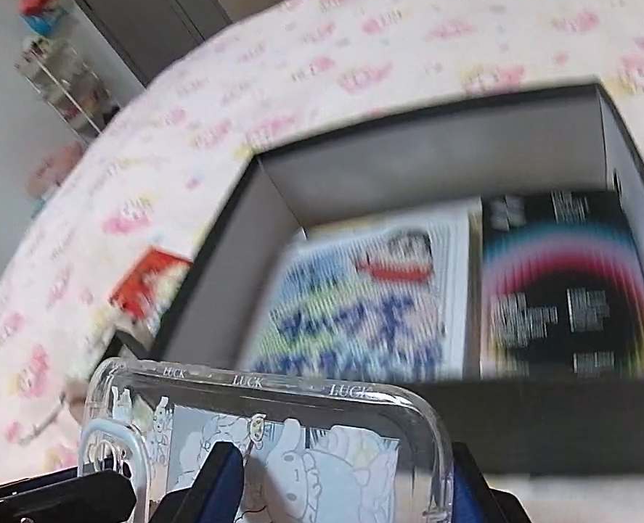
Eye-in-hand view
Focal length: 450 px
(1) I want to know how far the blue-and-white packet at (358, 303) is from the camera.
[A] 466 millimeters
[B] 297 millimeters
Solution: B
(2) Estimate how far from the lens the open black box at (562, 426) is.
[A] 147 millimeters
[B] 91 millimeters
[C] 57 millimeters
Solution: A
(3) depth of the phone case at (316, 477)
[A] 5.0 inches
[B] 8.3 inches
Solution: A
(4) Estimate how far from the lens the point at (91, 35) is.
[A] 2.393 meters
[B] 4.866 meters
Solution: A
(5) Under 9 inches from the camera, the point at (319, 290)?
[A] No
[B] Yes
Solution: A
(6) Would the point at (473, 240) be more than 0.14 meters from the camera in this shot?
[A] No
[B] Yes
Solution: B
